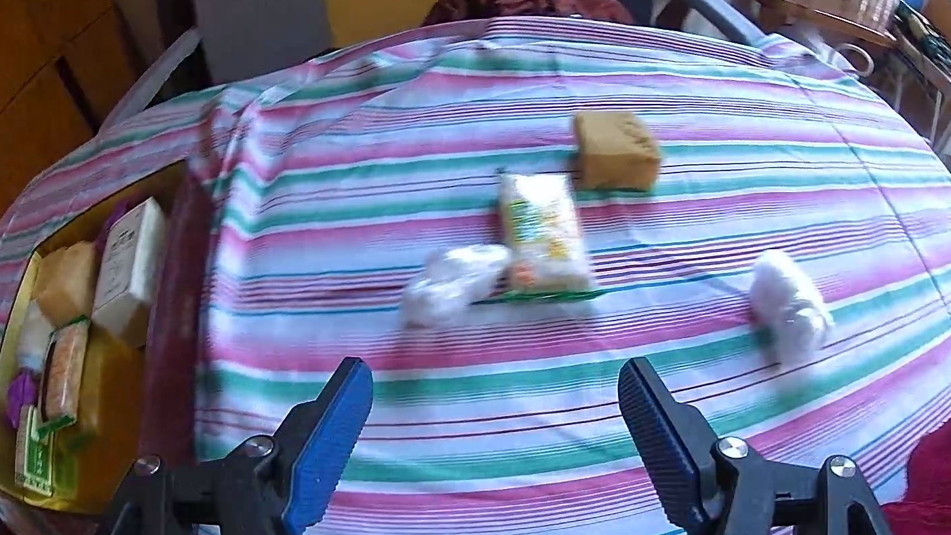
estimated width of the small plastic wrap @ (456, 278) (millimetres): 34
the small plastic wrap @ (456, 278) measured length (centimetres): 6.6
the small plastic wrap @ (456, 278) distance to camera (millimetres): 215
